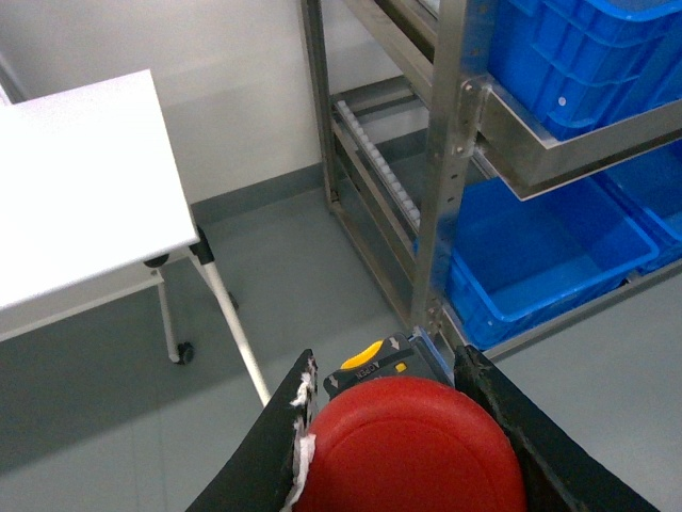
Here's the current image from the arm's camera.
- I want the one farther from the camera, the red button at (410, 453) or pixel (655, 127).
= pixel (655, 127)
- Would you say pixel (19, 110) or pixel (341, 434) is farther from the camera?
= pixel (19, 110)
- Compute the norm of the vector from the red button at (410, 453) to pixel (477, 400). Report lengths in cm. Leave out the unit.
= 2.2
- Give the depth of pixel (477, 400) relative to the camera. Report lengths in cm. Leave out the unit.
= 8.3
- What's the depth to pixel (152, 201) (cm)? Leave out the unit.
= 58.8
